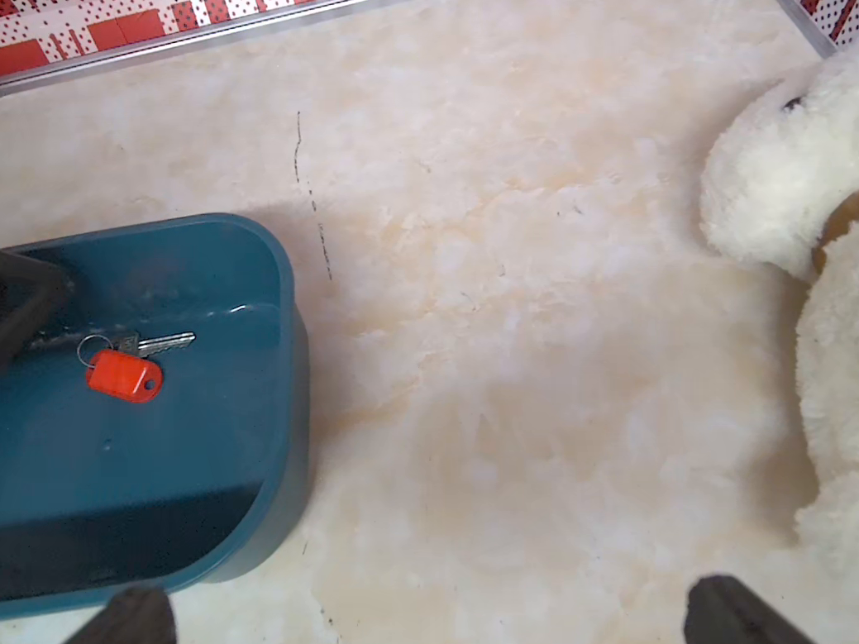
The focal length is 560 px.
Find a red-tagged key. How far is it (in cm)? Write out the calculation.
Location: (129, 377)
Edges: (91, 365), (160, 388)
Apparent size = sqrt((160 - 91)^2 + (388 - 365)^2) = 73 px
Real size ≈ 4.0 cm
Distance from the camera = focal length * real size / apparent size = 560 * 4.0 / 73 = 30.7 cm
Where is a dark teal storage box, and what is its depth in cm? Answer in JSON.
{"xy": [63, 494], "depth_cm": 29.0}
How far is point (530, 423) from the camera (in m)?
0.280
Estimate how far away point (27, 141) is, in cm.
43.9
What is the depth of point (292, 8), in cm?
52.2
